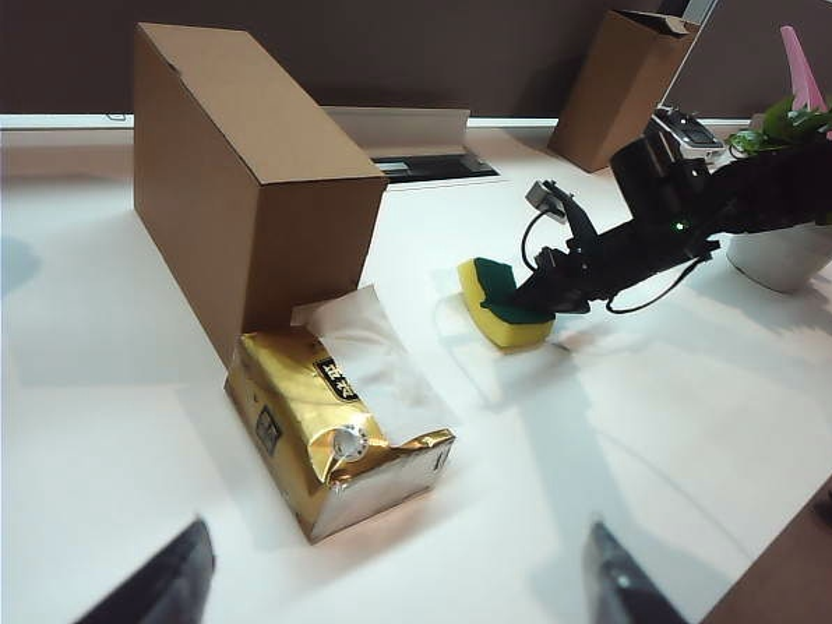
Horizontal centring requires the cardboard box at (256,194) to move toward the right.
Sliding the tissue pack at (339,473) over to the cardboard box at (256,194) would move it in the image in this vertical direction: up.
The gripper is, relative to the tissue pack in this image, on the right.
